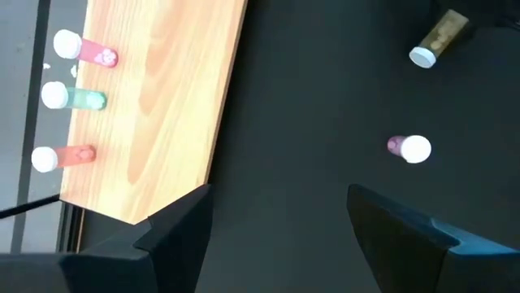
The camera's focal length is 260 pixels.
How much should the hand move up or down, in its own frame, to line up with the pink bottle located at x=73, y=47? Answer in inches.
It's 2.4 inches up in the gripper's frame.
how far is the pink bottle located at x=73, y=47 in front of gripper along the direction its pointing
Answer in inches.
About 7.5 inches.
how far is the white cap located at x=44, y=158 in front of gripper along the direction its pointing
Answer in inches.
About 6.7 inches.
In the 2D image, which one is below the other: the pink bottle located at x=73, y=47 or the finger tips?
In the 2D image, the finger tips are below the pink bottle located at x=73, y=47.
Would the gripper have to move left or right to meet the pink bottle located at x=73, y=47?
It's left for the pink bottle located at x=73, y=47.
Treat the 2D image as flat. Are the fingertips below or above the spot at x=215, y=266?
In the 2D image, the fingertips are above the spot at x=215, y=266.
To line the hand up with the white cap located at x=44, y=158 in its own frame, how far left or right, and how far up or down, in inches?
Go 10.0 inches to the left and 2.1 inches down.
